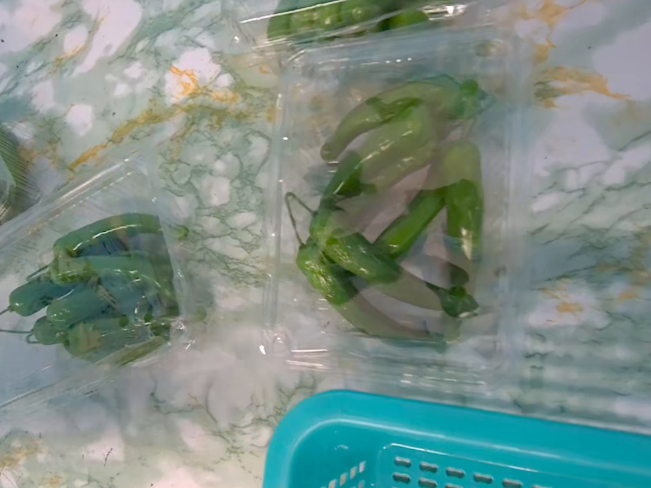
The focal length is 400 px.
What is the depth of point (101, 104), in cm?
34.9
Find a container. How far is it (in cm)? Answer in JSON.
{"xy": [112, 305], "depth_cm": 29.6}
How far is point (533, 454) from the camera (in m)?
0.141
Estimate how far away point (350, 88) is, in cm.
27.9
